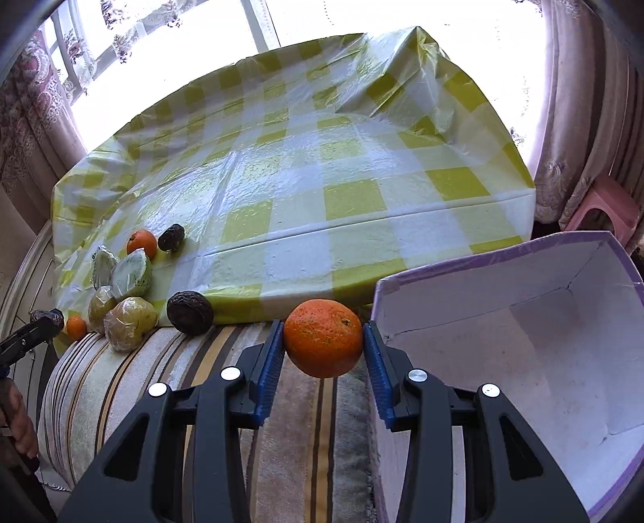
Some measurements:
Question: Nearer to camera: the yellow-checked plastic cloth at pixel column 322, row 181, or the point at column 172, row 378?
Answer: The point at column 172, row 378.

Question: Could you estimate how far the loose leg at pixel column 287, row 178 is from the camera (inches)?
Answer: I can't find the loose leg in this picture.

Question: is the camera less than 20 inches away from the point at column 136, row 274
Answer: Yes.

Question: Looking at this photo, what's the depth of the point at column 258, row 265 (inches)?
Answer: That's 8.3 inches.

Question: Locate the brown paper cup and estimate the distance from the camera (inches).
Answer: I don't see a brown paper cup.

